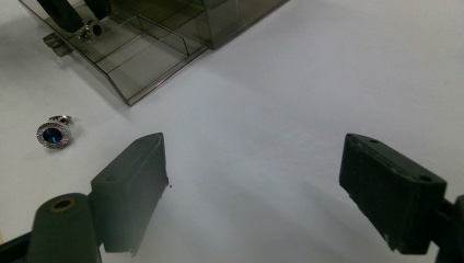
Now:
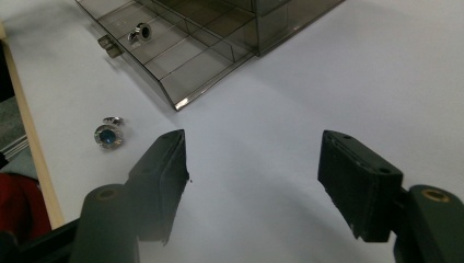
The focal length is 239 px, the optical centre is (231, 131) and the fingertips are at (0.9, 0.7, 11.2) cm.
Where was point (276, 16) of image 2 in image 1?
[227, 11]
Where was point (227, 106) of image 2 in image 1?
[181, 99]
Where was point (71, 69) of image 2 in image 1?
[13, 70]
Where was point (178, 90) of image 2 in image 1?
[131, 85]
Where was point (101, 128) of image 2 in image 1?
[44, 127]
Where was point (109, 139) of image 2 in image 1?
[55, 138]
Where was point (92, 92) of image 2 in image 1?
[37, 92]
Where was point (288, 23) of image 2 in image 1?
[240, 17]
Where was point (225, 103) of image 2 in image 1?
[180, 96]
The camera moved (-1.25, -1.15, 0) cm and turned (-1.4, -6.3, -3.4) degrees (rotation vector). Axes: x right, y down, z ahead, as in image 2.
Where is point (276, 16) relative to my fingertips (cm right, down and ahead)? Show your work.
Match in image 1: (227, 11)
Lens distortion: small
With the camera's turn undone = (227, 11) rotated by (1.4, 6.3, 3.4) degrees = (261, 4)
Parallax in x = 261 - 276 = -15 px
Pixels from centre = 261 - 231 = 30 px
Depth = (focal length · move right - pixels from centre · move ahead) / parallax = (239 · (-1.25) - 30 · 0) / (-15) = (-298.75 - 0) / (-15) = -298.75 / (-15) = 19.9 cm
Right of the camera = (x - centre x) · depth / focal length = (276 - 231) · 19.9 / 239 = 3.7 cm
Down from the camera = (y - centre y) · depth / focal length = (16 - 131) · 19.9 / 239 = -9.6 cm
Offset = (right, down, depth) - fingertips = (3.7, -9.6, 19.9) - (0.9, 0.7, 11.2) = (2.8, -10.3, 8.7) cm
Between the fingers? no
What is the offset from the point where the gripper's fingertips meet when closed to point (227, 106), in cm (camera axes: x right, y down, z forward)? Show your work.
Match in image 1: (181, 99)
Lens distortion: small
With the camera's turn undone = (181, 99) rotated by (1.4, 6.3, 3.4) degrees = (210, 91)
Parallax in x = 210 - 227 = -17 px
Pixels from centre = 210 - 231 = -21 px
Depth = (focal length · move right - pixels from centre · move ahead) / parallax = (239 · (-1.25) - (-21) · 0) / (-17) = (-298.75 - 0) / (-17) = -298.75 / (-17) = 17.6 cm
Right of the camera = (x - centre x) · depth / focal length = (227 - 231) · 17.6 / 239 = -0.3 cm
Down from the camera = (y - centre y) · depth / focal length = (106 - 131) · 17.6 / 239 = -1.8 cm
Offset = (right, down, depth) - fingertips = (-0.3, -1.8, 17.6) - (0.9, 0.7, 11.2) = (-1.2, -2.5, 6.4) cm
Between the fingers? no
